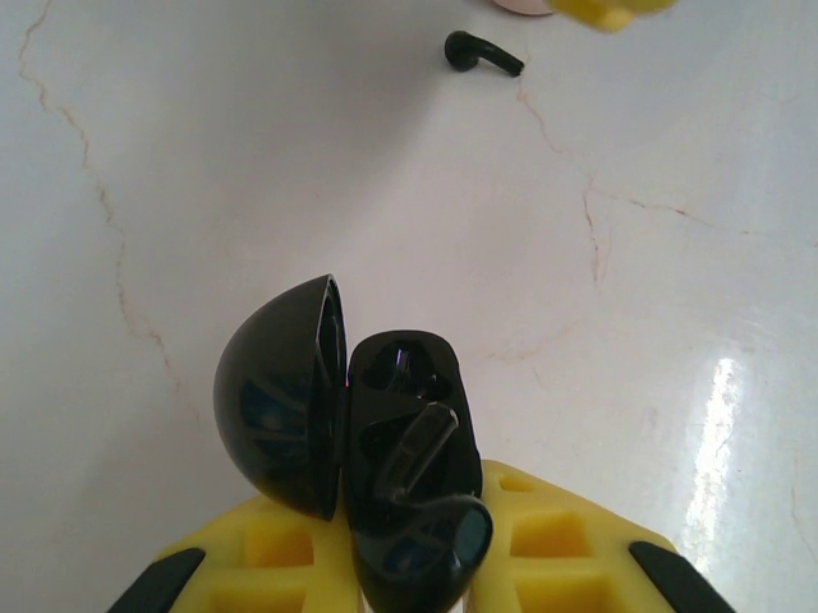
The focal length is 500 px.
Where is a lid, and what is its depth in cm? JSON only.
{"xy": [279, 392], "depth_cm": 6.6}
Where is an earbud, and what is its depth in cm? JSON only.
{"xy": [464, 50], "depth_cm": 19.8}
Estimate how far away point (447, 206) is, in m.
0.184
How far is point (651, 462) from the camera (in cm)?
15.2
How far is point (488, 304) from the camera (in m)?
0.170
